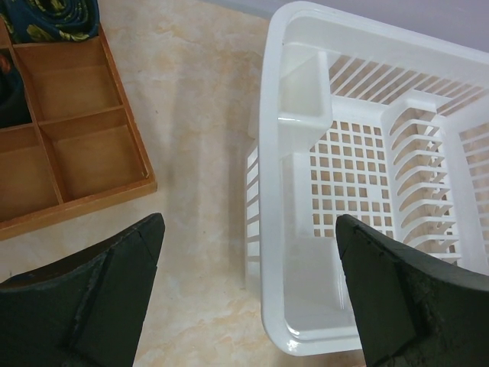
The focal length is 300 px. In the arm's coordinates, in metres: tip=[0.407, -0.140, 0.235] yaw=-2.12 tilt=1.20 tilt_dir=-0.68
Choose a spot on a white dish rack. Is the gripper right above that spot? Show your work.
White dish rack: at (372, 129)
Where the gripper would land: (195, 255)
Gap right in the image: about 0.256 m
Gap up in the image: about 0.191 m
Image right, in the arm's axes = (cos(yaw), sin(yaw)) = (cos(-2.12), sin(-2.12)) = (-0.522, -0.853)
Image up, in the arm's axes = (-sin(yaw), cos(yaw)) = (0.853, -0.522)
Move = gap right * image right + gap up * image up = 0.256 * (-0.522, -0.853) + 0.191 * (0.853, -0.522) = (0.029, -0.318) m
Target = tip + move = (0.407, -0.140) + (0.029, -0.318) = (0.436, -0.458) m
Length of the move = sqrt(0.029^2 + (-0.318)^2) = 0.319 m
Lined up (within 0.02 m)? 0.319 >= 0.02, so no
